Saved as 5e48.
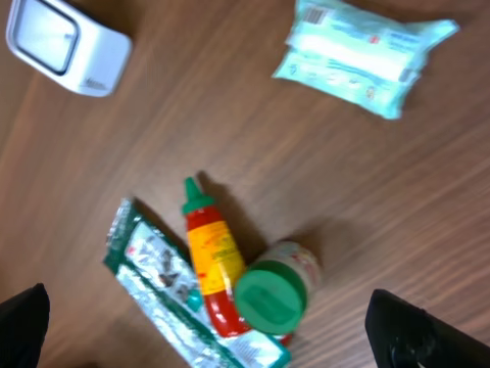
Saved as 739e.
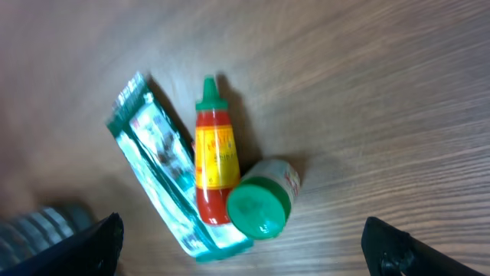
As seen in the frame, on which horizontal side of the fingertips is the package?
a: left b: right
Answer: a
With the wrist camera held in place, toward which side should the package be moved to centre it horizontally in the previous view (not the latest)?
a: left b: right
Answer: a
